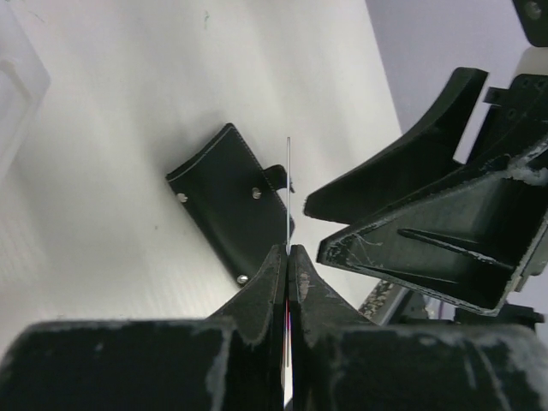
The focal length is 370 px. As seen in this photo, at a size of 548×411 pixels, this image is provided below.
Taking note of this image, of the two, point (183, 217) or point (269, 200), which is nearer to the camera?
point (183, 217)

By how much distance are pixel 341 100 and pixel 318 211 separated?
28.0 cm

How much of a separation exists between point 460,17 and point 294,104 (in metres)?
0.369

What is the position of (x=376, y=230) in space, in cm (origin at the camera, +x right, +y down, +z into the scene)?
(4.4, 1.1, 15.6)

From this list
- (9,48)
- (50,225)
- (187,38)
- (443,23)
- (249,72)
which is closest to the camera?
(9,48)

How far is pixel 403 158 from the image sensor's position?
203 mm

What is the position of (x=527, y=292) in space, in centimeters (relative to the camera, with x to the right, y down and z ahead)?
(45.5, 15.6, 63.3)

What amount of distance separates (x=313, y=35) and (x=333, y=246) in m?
0.342

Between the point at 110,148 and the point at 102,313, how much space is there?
0.304ft

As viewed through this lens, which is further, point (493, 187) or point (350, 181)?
point (350, 181)

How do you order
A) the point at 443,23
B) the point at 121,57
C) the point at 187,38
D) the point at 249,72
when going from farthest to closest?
the point at 443,23 > the point at 249,72 > the point at 187,38 > the point at 121,57

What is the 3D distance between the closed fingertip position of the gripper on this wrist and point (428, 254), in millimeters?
64

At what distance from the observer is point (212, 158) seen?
0.835 feet

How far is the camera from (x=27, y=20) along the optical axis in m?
0.196

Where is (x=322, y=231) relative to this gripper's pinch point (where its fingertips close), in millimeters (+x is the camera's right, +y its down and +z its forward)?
(43, 7, 223)

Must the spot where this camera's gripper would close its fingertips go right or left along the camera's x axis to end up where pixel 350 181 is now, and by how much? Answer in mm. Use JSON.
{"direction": "right", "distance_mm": 37}

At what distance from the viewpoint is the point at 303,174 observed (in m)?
0.363

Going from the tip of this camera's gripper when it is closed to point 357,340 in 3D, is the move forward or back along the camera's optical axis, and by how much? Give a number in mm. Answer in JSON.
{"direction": "back", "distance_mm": 118}

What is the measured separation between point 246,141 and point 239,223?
0.254ft

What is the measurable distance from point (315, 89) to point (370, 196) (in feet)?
0.766

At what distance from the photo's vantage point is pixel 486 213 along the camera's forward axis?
15.4cm

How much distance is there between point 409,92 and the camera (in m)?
0.627

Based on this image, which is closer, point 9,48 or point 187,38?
point 9,48

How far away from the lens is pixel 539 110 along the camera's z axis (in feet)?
0.456

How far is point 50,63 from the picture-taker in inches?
7.91

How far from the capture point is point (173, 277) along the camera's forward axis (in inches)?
9.31

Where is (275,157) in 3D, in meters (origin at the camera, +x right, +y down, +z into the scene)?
(0.002, -0.044, 0.334)
